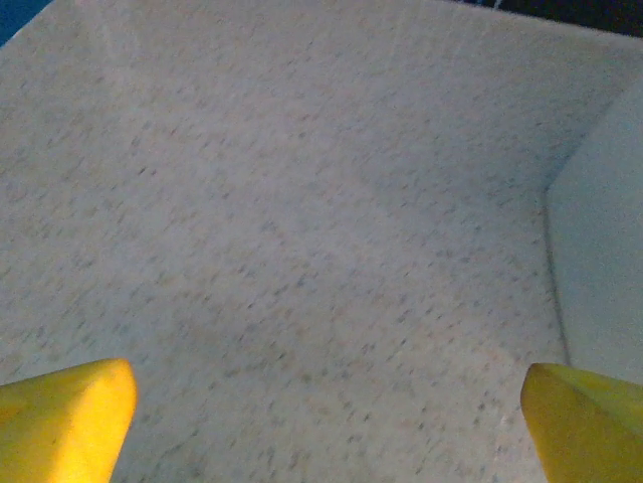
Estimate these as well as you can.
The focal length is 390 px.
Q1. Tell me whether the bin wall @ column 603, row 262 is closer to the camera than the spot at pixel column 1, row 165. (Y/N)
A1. Y.

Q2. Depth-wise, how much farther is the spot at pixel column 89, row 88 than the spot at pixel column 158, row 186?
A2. 0.041 m.

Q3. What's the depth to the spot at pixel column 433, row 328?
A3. 0.192 m.

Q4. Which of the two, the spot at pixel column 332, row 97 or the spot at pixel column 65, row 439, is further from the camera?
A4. The spot at pixel column 332, row 97.

